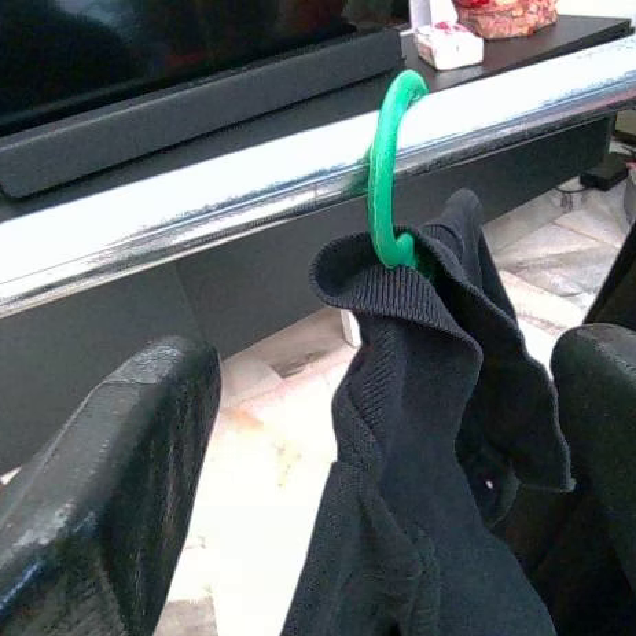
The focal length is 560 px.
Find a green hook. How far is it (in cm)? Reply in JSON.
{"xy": [390, 164], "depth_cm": 13.0}
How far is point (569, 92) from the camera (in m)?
0.153
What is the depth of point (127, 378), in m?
0.078
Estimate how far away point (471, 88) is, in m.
0.147
